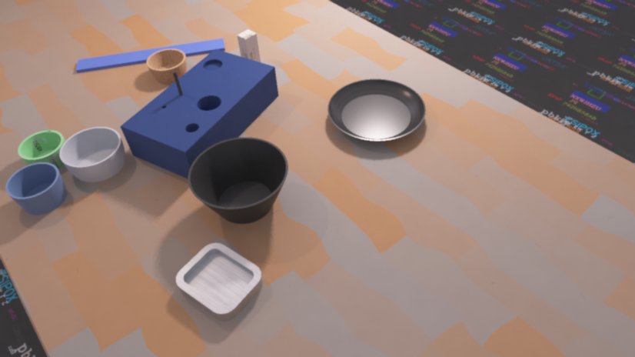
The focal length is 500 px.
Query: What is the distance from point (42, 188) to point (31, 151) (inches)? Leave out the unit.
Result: 3
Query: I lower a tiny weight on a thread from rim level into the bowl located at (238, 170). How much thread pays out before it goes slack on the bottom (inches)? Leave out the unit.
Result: 2
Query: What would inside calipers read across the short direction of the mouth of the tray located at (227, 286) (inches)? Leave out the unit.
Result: 2
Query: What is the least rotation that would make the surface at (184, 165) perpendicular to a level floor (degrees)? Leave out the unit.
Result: 0
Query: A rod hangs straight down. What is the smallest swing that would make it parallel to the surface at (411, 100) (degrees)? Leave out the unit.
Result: 54
